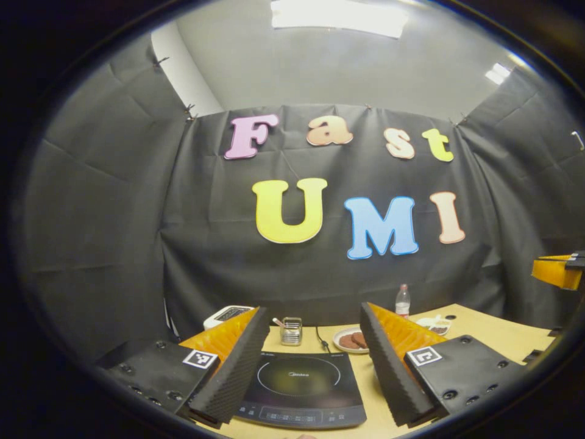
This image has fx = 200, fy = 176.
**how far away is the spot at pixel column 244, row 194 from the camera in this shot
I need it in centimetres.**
roughly 93.5 cm

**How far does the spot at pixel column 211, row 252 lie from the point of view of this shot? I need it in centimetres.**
roughly 87.4 cm

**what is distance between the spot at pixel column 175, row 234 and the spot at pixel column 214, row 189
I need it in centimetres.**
roughly 33.9 cm

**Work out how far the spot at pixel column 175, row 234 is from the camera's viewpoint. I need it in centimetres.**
roughly 88.3 cm

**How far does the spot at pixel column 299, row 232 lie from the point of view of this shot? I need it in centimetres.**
roughly 87.6 cm

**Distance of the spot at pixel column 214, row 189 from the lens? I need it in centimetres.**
roughly 94.9 cm

